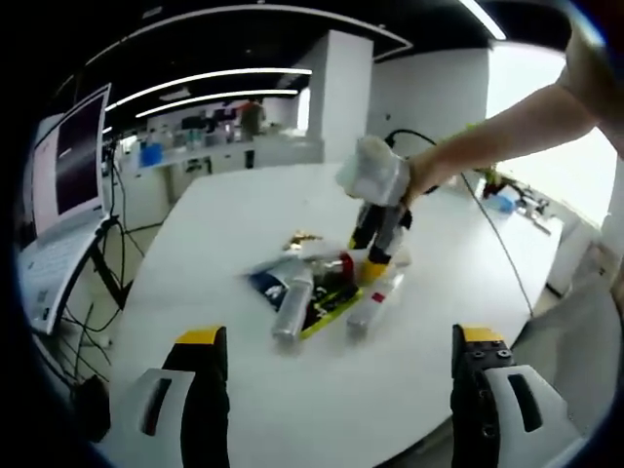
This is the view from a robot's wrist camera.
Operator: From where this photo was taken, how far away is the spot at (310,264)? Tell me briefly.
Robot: Looks like 34.7 cm.
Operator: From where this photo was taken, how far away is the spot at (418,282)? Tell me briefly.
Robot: Looks like 32.0 cm.
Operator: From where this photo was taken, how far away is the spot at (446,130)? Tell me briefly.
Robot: Looks like 204.0 cm.
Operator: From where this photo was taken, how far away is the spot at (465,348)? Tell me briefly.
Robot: Looks like 7.2 cm.
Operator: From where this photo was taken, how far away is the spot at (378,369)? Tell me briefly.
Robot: Looks like 19.2 cm.
